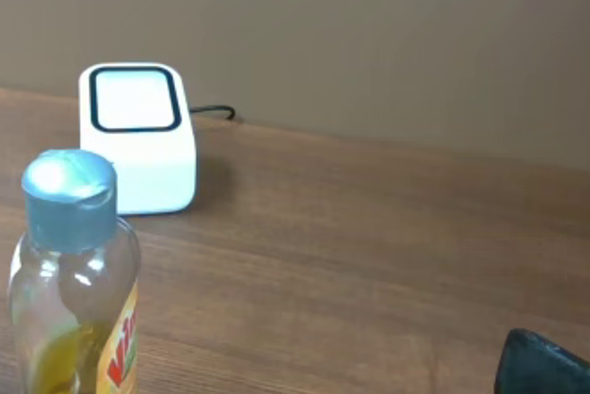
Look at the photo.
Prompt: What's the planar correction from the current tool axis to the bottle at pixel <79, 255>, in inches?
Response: left 1.9; down 1.8

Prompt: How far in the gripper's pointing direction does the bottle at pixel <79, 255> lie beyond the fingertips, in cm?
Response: 9.1

